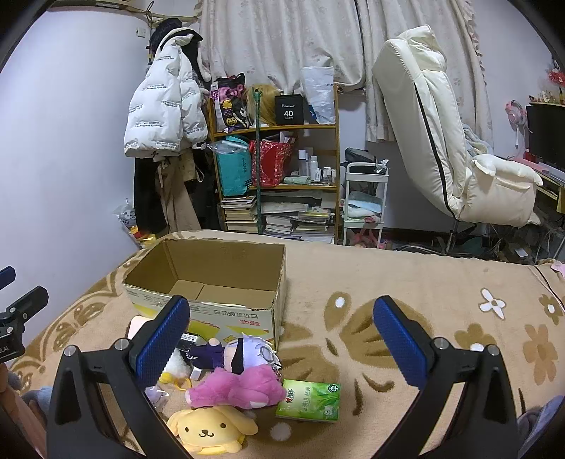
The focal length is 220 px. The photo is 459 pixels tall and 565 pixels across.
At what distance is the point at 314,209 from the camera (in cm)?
122.0

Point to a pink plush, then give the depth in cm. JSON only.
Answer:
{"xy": [239, 390], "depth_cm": 19.3}

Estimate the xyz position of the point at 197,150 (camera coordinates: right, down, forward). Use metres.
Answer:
(-0.520, -0.517, 1.210)

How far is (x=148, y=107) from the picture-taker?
0.733 metres

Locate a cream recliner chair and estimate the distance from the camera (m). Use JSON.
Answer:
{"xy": [451, 140], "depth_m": 0.506}

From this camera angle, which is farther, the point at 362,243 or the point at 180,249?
the point at 362,243

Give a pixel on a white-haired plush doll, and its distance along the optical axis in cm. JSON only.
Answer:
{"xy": [235, 354], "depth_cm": 24.2}

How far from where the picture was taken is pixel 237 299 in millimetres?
398

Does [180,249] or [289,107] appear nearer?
[180,249]

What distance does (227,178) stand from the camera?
1.139 meters

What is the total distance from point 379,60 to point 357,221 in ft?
2.552

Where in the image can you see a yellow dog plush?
[212,429]

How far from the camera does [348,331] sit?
319mm

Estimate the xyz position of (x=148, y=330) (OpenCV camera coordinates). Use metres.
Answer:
(-0.055, 0.040, 0.071)

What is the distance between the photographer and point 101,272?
99.2cm

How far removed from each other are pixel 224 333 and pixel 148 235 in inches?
44.94

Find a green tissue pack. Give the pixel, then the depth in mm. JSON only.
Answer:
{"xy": [308, 400], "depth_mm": 200}

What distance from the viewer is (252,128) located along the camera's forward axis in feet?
3.407

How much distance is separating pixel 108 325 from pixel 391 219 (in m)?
1.529

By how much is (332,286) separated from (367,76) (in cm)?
114.3

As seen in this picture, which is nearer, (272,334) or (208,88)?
(272,334)

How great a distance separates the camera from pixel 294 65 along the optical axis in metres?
0.949
